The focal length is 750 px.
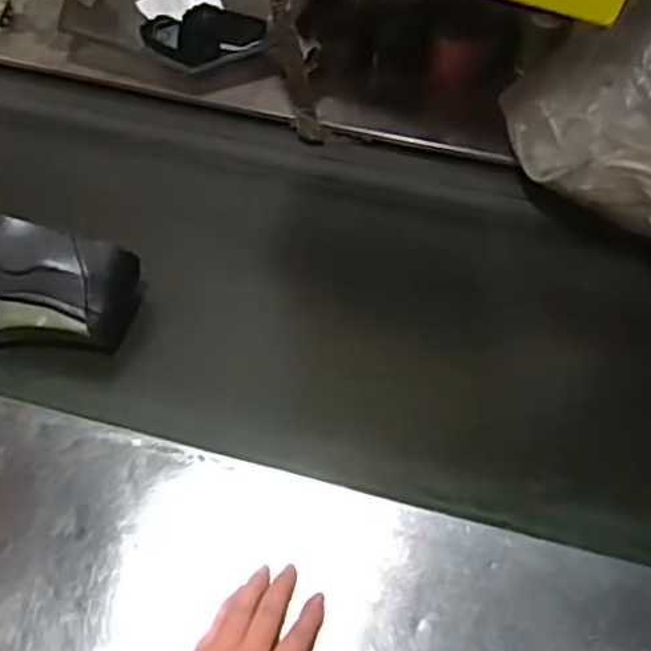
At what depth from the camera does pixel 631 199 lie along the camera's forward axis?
0.750 meters

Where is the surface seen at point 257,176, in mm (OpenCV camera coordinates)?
(-83, -182, 907)

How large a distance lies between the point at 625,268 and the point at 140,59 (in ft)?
2.258

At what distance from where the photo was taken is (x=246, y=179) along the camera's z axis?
90.8 centimetres

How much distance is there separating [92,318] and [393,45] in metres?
0.568

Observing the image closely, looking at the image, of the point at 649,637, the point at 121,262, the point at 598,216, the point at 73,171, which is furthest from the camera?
the point at 73,171

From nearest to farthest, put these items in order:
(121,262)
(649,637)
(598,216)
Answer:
(649,637) → (121,262) → (598,216)

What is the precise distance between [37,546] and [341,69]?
72.8cm

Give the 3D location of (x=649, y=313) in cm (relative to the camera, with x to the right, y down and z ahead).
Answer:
(38.5, -1.4, 88.6)

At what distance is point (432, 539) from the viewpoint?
2.026 ft

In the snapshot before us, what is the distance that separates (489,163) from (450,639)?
1.860 ft

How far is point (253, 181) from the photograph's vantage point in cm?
90.7

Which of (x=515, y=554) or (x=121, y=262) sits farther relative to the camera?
(x=121, y=262)

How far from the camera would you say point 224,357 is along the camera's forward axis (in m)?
0.919

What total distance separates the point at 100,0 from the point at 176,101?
6.35 inches

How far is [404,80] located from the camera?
103.7 cm

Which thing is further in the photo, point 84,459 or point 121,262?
point 121,262

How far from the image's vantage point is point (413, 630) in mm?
588

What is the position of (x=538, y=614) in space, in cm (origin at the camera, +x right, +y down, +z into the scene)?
(17.0, 23.0, 60.0)

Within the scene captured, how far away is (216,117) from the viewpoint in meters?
1.026

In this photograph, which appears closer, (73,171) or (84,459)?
(84,459)

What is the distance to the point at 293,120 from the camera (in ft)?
3.125

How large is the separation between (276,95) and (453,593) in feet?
2.184
